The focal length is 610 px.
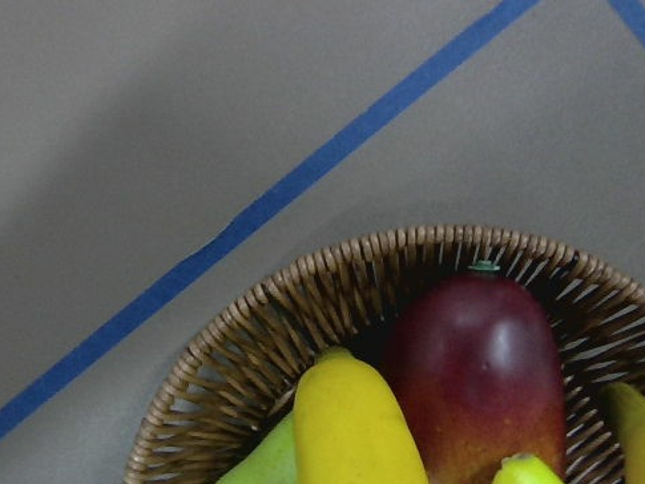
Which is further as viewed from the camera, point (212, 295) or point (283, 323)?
point (212, 295)

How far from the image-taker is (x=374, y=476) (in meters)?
0.171

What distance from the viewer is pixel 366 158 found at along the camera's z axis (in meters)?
0.257

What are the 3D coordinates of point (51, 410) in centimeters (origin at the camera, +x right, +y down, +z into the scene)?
(-11.7, 7.3, 25.9)

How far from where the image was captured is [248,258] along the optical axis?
0.845 ft

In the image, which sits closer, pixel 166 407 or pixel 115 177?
pixel 166 407

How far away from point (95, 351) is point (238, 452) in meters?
0.075

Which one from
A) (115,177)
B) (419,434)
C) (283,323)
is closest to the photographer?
(419,434)

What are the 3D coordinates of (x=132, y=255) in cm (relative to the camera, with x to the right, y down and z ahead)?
(-8.1, 0.6, 25.6)

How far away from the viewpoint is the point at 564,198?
0.852ft

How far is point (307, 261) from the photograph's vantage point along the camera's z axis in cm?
21.7

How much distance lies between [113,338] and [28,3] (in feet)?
0.473

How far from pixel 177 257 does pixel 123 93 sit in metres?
0.072

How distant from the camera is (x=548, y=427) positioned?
7.86 inches

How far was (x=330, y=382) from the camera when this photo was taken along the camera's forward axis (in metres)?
0.201

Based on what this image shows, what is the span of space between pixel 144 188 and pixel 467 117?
0.137 metres

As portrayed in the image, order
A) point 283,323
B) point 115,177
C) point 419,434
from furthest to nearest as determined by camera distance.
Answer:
point 115,177 > point 283,323 > point 419,434

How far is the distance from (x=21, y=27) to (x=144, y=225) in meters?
0.096

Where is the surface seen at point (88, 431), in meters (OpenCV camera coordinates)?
(-0.101, 0.082, 0.260)

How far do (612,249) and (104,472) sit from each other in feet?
0.775

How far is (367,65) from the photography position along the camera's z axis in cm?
25.5

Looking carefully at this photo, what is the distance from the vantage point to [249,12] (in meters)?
0.253

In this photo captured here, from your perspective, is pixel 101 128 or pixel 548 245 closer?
pixel 548 245
